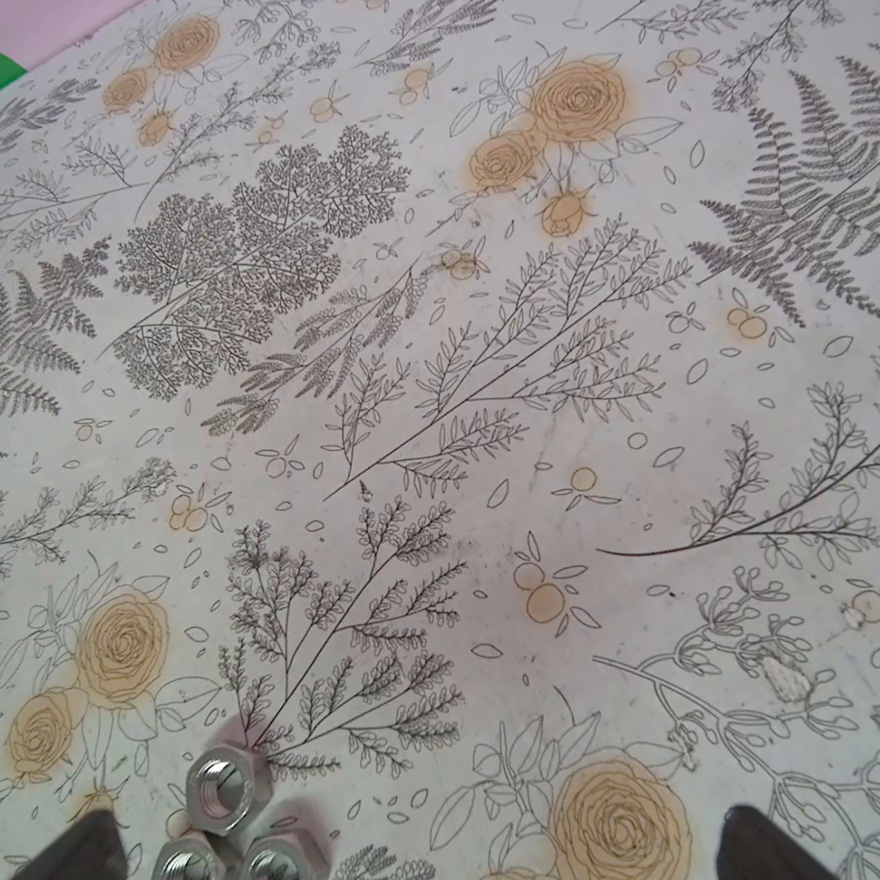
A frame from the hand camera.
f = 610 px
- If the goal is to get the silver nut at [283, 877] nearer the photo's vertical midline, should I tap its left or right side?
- left
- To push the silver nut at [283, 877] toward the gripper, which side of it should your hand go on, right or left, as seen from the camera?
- left
